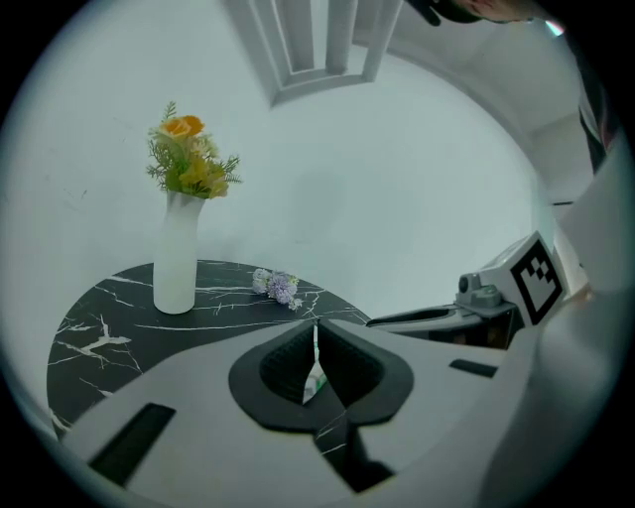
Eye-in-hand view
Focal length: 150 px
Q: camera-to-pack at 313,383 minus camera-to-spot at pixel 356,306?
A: -55.5 cm
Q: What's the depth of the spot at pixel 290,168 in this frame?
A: 69.0 cm
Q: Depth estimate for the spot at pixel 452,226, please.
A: 67.5 cm
